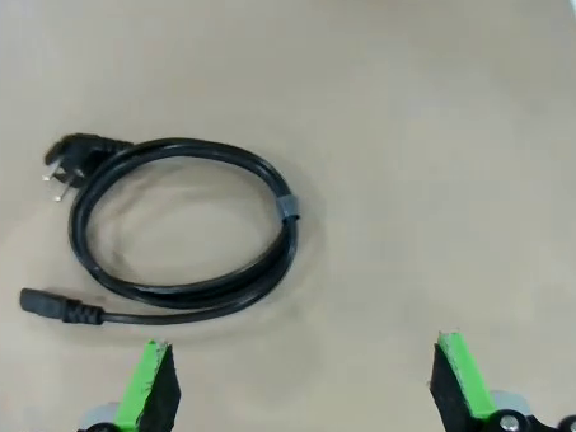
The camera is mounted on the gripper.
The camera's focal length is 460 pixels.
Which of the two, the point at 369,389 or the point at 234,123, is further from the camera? The point at 234,123
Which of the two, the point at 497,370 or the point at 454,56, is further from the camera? The point at 454,56
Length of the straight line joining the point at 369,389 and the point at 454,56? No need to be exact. 0.23 meters
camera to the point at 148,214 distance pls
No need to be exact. 0.30 meters
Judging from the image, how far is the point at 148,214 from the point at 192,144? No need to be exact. 0.06 meters
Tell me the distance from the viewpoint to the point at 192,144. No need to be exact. 0.29 meters
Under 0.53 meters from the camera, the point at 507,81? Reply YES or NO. YES
